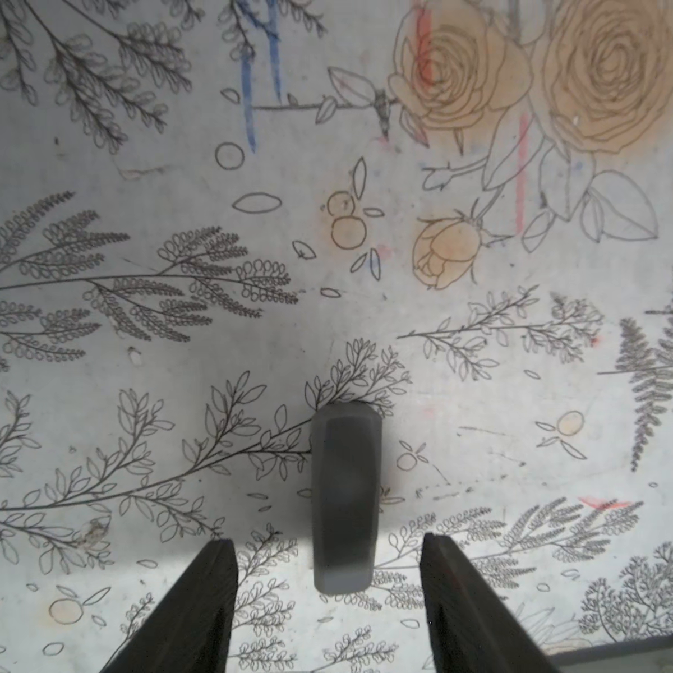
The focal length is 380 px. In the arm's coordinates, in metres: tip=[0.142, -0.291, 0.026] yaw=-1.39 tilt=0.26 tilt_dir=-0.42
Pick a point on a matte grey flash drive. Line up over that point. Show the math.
Matte grey flash drive: pixel (347, 424)
Spot straight below the gripper: (312, 517)
Error right in the image ≈ 0.010 m
Error up in the image ≈ 0.027 m
Image right, in the arm's axes = (cos(yaw), sin(yaw)) = (cos(-1.39), sin(-1.39)) = (0.180, -0.984)
Image up, in the arm's axes = (-sin(yaw), cos(yaw)) = (0.984, 0.180)
Move = error right · image right + error up · image up = 0.010 · (0.180, -0.984) + 0.027 · (0.984, 0.180) = (0.028, -0.005) m
Target = tip + move = (0.142, -0.291) + (0.028, -0.005) = (0.170, -0.296) m
Distance to move = √(0.028² + (-0.005)²) = 0.028 m
Already lined up (within 0.02 m)? 0.028 ≥ 0.02, so no
